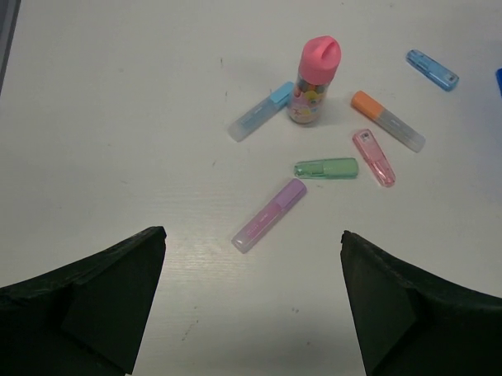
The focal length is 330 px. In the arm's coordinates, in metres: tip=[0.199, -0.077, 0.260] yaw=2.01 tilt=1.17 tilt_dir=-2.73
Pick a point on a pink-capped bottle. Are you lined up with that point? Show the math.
Pink-capped bottle: at (322, 51)
Where the gripper would land if lowered straight down: (242, 272)
Gap right in the picture ≈ 0.073 m
Gap up in the picture ≈ 0.215 m
Picture right, in the arm's axes = (cos(yaw), sin(yaw)) = (cos(2.01), sin(2.01)) = (-0.425, 0.905)
Picture up, in the arm's axes = (-sin(yaw), cos(yaw)) = (-0.905, -0.425)
Move = gap right × picture right + gap up × picture up = 0.073 × (-0.425, 0.905) + 0.215 × (-0.905, -0.425) = (-0.226, -0.025) m
Goal = tip + move = (0.199, -0.077) + (-0.226, -0.025) = (-0.027, -0.102) m
Distance to move = √((-0.226)² + (-0.025)²) = 0.227 m
Lined up (within 0.02 m)? 0.227 ≥ 0.02, so no
